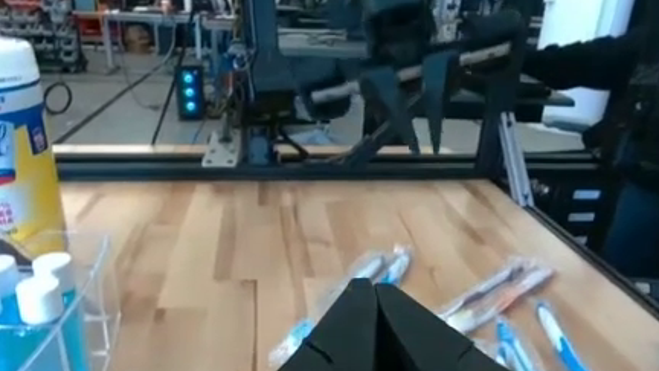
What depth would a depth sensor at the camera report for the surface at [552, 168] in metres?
About 0.793m.
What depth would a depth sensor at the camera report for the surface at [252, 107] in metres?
About 0.704m.
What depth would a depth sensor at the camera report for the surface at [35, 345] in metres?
About 0.278m.
